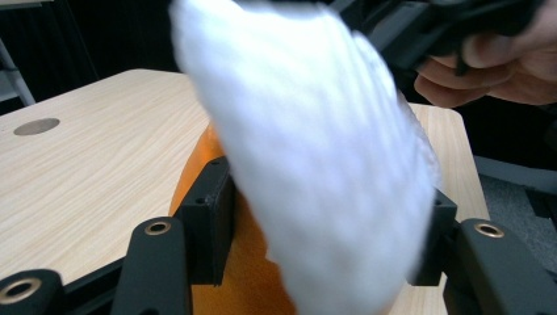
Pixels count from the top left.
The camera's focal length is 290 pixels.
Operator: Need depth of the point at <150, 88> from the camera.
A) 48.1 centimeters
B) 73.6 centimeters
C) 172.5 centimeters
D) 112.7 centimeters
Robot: A)
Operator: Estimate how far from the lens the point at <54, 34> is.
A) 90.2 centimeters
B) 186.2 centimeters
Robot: B)
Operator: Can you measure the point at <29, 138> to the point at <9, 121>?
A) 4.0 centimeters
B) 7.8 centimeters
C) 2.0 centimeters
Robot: B)
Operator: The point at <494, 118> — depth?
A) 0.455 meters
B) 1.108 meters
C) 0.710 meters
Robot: B)
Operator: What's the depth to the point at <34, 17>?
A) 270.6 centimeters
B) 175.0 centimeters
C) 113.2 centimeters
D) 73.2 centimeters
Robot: B)
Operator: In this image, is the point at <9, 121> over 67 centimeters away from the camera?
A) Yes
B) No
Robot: B)
